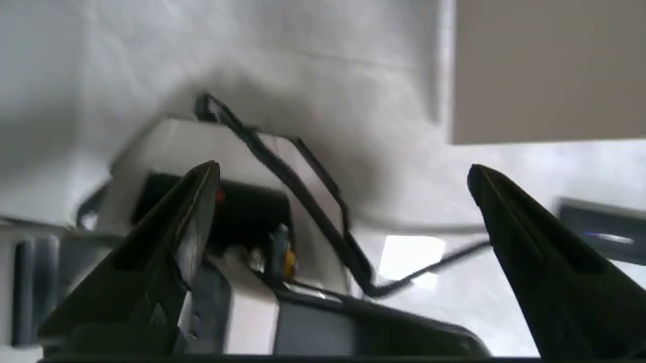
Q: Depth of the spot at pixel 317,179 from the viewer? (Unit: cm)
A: 54.4 centimetres
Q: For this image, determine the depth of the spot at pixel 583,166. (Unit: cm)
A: 72.6 centimetres
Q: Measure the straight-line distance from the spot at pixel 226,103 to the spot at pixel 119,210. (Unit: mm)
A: 344 millimetres
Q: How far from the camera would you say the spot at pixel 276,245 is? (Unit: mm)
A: 539 millimetres
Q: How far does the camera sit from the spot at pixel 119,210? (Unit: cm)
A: 59.2 centimetres
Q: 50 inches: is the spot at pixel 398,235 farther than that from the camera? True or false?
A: False
